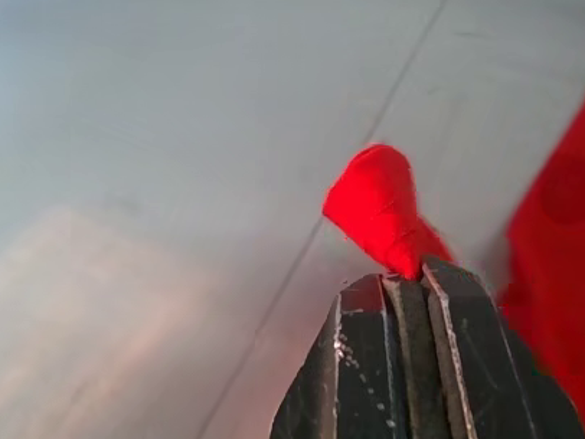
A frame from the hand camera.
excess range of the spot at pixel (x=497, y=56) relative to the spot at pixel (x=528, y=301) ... 3.2 in
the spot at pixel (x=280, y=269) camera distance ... 5.8 in
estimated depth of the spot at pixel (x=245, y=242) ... 6.1 in
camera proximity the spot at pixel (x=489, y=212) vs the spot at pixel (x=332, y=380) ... the spot at pixel (x=332, y=380)
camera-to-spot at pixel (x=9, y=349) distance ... 5.4 in
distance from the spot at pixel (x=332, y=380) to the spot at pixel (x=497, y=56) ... 7.5 in
